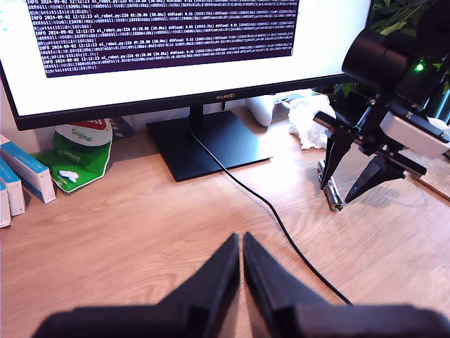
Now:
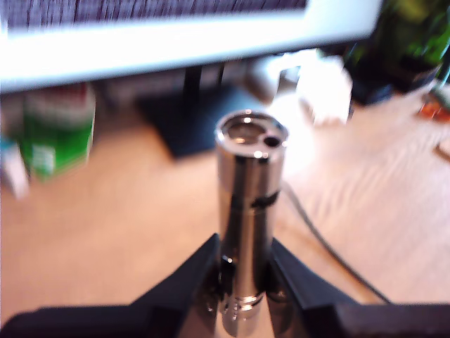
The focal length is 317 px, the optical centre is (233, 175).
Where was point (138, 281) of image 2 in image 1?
[137, 275]
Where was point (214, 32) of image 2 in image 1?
[211, 74]
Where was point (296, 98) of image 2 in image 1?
[287, 126]
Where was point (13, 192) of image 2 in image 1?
[41, 198]
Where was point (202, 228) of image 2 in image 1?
[193, 235]
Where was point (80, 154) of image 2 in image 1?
[98, 171]
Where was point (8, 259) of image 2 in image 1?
[35, 253]
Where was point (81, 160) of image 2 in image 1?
[98, 176]
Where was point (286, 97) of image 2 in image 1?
[279, 126]
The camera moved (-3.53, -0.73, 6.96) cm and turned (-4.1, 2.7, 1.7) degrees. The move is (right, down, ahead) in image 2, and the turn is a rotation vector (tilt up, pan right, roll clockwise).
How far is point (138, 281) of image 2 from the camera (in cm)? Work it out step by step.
Match in image 1: (137, 275)
Lens distortion: small
Corrected for the turn = (137, 275) rotated by (4.1, -2.7, -1.7) degrees = (125, 255)
Parallax in y = 255 - 281 = -26 px
Pixels from centre = 255 - 175 = 80 px
Depth = (focal length × move down - pixels from centre × move ahead) / parallax = (317 × (-0.73) - 80 × 6.96) / (-26) = (-231.41 - 556.8) / (-26) = -788.21 / (-26) = 30.3 cm
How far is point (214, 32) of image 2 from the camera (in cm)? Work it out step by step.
Match in image 1: (211, 74)
Lens distortion: small
Corrected for the turn = (211, 74) rotated by (4.1, -2.7, -1.7) degrees = (192, 49)
Parallax in x = 192 - 214 = -22 px
Pixels from centre = 192 - 233 = -41 px
Depth = (focal length × move right - pixels from centre × move ahead) / parallax = (317 × (-3.53) - (-41) × 6.96) / (-22) = (-1119.01 - (-285.36)) / (-22) = -833.65 / (-22) = 37.9 cm
